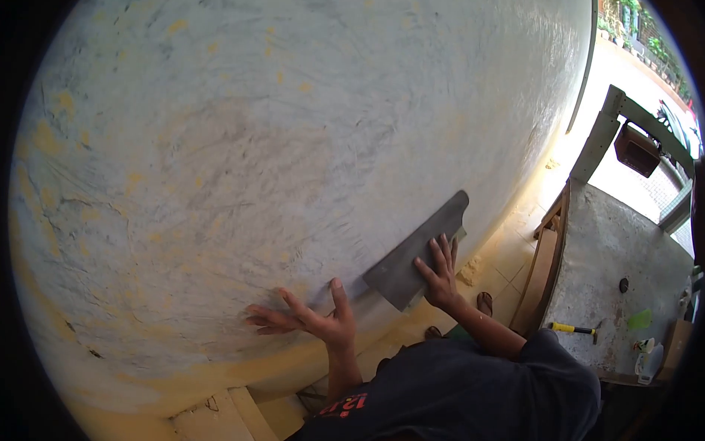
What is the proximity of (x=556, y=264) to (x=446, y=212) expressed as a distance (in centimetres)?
72.6

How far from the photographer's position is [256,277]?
0.708ft

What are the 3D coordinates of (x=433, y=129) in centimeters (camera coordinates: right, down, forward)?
(8.5, -9.6, 21.9)

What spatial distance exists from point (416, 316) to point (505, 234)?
2.737ft

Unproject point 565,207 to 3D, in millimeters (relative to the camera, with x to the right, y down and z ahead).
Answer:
(948, -50, 685)

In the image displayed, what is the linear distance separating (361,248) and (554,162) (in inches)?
83.79

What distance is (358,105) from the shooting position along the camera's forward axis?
153 millimetres

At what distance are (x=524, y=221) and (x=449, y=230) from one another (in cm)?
136.3

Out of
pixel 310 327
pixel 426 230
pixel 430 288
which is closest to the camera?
pixel 310 327

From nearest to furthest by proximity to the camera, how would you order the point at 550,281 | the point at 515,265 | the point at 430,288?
1. the point at 430,288
2. the point at 550,281
3. the point at 515,265

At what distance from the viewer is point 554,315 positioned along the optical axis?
540 millimetres

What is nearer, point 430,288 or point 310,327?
point 310,327

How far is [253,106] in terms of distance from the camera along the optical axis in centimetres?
11.2

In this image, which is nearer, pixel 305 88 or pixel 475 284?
pixel 305 88

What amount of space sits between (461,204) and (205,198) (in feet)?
1.279

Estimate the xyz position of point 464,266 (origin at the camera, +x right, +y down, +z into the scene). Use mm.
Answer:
(738, 311, 1365)

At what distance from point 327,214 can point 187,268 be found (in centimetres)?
14.0

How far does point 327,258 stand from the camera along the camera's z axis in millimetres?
273

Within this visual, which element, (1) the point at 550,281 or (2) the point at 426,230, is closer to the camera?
(2) the point at 426,230

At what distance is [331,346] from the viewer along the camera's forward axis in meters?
0.334

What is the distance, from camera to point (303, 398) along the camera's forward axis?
1393 mm

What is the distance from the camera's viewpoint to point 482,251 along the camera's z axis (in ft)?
4.514

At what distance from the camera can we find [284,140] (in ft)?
0.459
